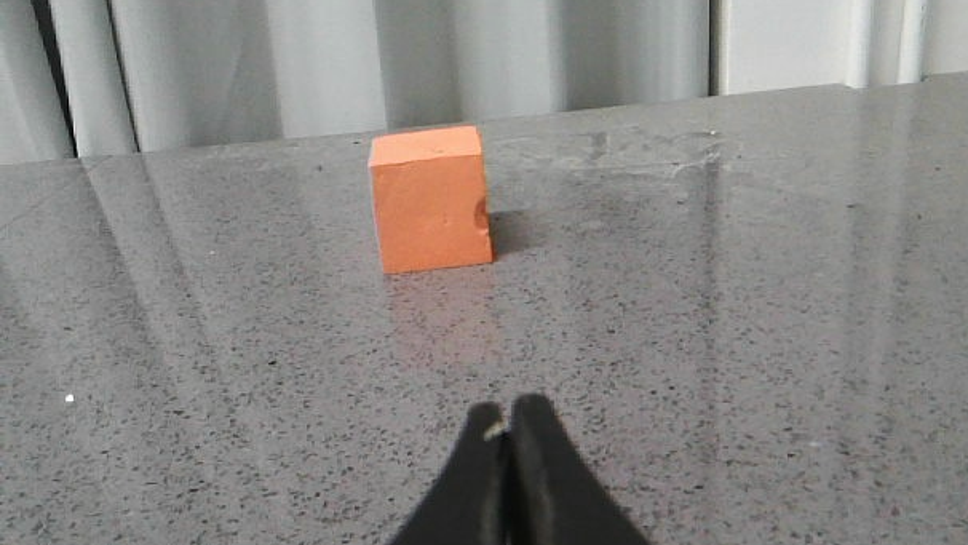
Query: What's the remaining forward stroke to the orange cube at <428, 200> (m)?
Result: 0.279
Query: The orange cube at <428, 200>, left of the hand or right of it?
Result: left
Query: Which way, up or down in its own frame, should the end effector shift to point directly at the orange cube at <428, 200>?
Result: down
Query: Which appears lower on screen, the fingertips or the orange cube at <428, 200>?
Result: the fingertips
